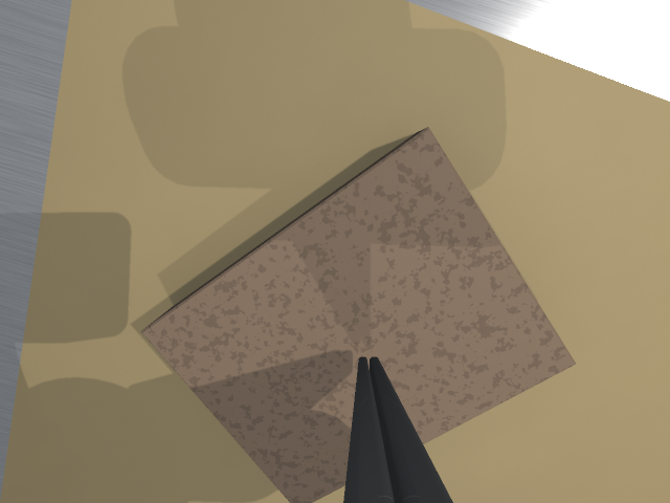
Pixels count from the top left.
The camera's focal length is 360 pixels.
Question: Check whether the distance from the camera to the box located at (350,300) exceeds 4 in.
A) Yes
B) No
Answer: A)

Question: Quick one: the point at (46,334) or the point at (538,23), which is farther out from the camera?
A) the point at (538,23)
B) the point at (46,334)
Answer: B)

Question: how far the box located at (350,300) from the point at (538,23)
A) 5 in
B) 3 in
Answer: A)

